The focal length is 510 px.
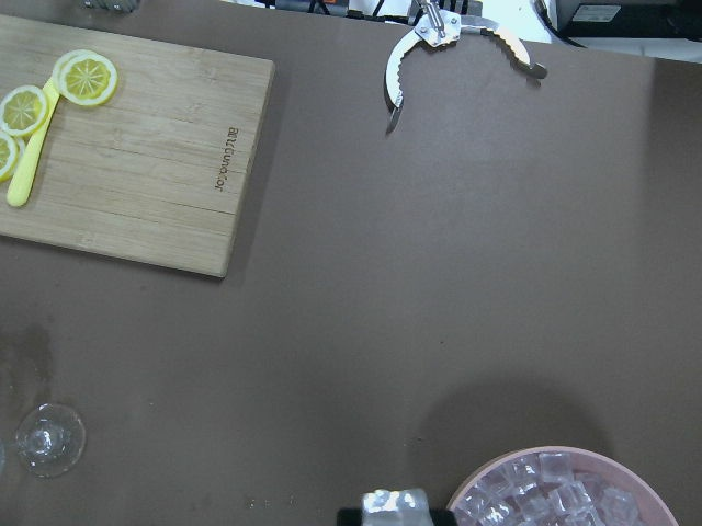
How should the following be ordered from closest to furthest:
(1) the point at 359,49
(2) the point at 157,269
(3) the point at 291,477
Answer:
(3) the point at 291,477, (2) the point at 157,269, (1) the point at 359,49

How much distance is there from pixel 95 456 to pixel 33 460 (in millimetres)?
61

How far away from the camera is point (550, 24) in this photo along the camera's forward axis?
2.136ft

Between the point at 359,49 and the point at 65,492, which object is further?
the point at 359,49

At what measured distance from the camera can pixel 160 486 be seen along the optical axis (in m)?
0.484

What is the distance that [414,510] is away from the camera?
0.152 metres

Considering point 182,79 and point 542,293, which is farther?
point 182,79

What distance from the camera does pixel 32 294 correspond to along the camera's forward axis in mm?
520

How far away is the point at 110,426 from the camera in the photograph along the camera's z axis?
495mm

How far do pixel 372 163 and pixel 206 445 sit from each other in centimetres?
32.9

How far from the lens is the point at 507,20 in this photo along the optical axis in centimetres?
63.7

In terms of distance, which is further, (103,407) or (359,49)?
(359,49)

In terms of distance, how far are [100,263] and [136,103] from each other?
17.4 cm

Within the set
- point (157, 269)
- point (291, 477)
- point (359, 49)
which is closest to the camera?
point (291, 477)

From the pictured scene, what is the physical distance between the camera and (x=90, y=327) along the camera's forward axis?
0.513 meters

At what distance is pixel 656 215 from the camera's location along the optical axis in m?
0.525

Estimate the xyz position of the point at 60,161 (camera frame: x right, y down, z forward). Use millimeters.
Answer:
(-305, -105, 530)

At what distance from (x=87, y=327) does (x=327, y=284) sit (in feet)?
0.809

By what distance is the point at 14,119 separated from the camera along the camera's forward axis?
0.531 meters

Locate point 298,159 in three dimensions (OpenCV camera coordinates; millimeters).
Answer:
(-57, -109, 542)

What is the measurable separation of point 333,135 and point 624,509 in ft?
1.436

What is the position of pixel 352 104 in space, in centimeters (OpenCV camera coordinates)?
(0.0, -17.1, 55.2)

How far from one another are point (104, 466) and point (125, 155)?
0.312 metres
